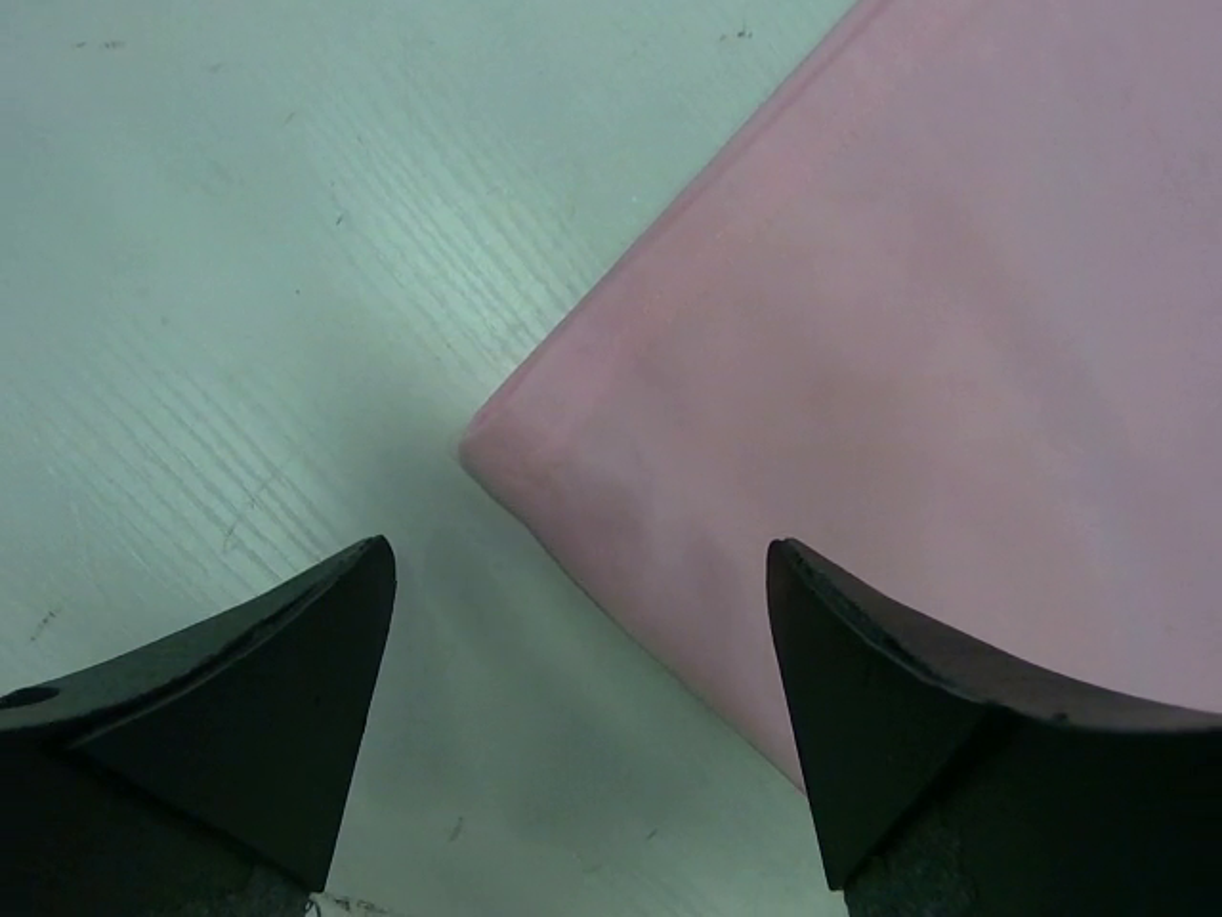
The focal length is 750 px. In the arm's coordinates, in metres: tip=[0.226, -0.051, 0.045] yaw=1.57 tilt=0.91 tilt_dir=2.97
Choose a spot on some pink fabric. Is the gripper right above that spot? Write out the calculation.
Pink fabric: at (913, 339)
Going straight down, the gripper lands at: (561, 539)
Error right in the picture ≈ 0.090 m
Error up in the picture ≈ 0.051 m
Picture right, in the arm's axes = (cos(yaw), sin(yaw)) = (cos(1.57), sin(1.57)) = (0.001, 1.000)
Picture up, in the arm's axes = (-sin(yaw), cos(yaw)) = (-1.000, 0.001)
Move = error right × picture right + error up × picture up = 0.090 × (0.001, 1.000) + 0.051 × (-1.000, 0.001) = (-0.051, 0.090) m
Target = tip + move = (0.226, -0.051) + (-0.051, 0.090) = (0.175, 0.039) m
Length of the move = √((-0.051)² + 0.090²) = 0.103 m
Lined up (within 0.02 m)? 0.103 ≥ 0.02, so no
